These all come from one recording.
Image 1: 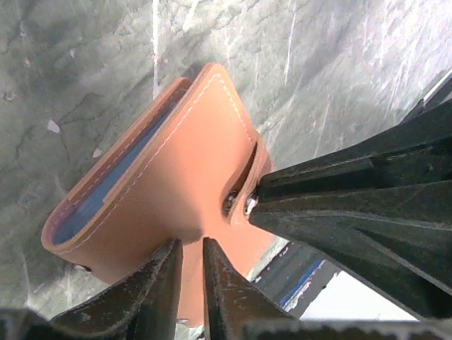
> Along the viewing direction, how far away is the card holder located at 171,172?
Maybe 5.0 in.
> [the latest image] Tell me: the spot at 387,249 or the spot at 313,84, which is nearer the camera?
The closer one is the spot at 387,249.
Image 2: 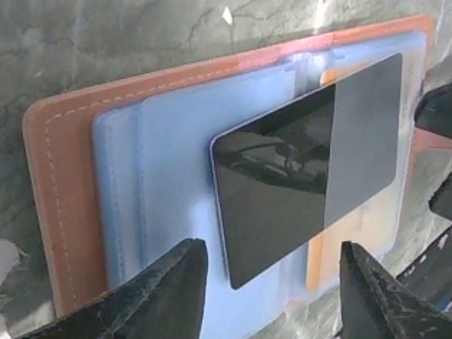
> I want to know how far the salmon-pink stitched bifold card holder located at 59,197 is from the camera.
Estimated at 5.1 in.
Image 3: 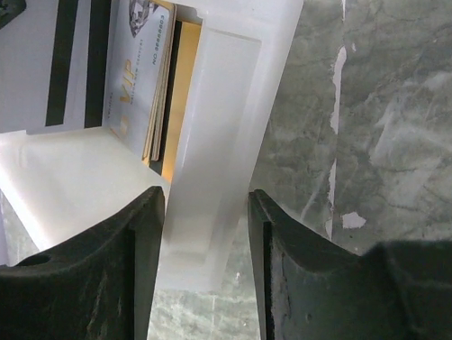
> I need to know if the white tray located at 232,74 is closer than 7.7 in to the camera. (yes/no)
yes
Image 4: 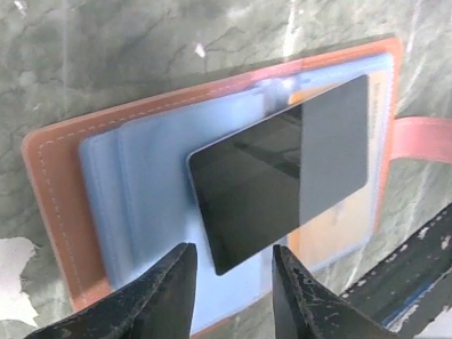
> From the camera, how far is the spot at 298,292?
Estimated at 4.3 in.
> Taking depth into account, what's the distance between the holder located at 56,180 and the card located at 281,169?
Straight line: 3.1 in.
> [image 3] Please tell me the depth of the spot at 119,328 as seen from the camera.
Estimated at 3.7 in.
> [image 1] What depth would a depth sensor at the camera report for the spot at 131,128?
Looks like 5.0 in.
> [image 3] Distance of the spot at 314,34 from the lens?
Somewhere near 5.2 in.
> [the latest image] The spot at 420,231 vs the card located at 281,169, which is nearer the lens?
It's the card located at 281,169.
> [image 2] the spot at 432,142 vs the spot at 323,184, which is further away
I'd go with the spot at 432,142.
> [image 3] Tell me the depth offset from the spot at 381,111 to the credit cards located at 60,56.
That's about 2.7 in.
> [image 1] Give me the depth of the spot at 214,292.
Roughly 3.6 in from the viewpoint.
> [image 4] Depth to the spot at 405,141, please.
The camera is 8.9 in from the spot at 405,141.
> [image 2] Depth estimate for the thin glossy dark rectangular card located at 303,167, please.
I'd say 7.0 in.
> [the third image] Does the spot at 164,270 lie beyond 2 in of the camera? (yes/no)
yes
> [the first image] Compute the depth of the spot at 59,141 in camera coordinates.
4.4 in from the camera.
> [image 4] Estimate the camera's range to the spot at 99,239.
I'd estimate 5.4 in.
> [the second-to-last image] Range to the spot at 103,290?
The camera is 3.2 in from the spot at 103,290.
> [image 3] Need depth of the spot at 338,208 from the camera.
Maybe 5.4 in.
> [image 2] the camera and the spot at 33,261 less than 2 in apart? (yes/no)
no
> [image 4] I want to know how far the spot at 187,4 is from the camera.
5.4 in from the camera.
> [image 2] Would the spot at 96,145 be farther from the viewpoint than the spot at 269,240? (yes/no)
no
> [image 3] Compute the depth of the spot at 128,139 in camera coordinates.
Maybe 8.4 in.
